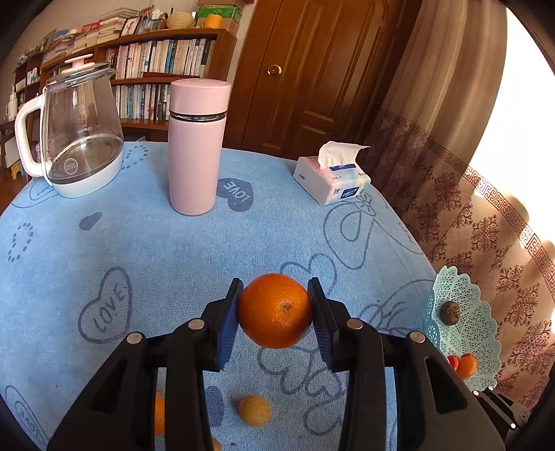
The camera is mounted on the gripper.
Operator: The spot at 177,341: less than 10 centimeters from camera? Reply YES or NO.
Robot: YES.
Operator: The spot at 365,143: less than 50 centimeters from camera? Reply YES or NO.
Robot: NO.
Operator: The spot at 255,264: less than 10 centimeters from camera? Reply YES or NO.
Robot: NO.
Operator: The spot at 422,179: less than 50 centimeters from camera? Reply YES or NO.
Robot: NO.
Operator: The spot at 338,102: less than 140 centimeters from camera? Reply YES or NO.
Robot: YES.
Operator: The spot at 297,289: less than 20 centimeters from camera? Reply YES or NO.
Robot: YES.
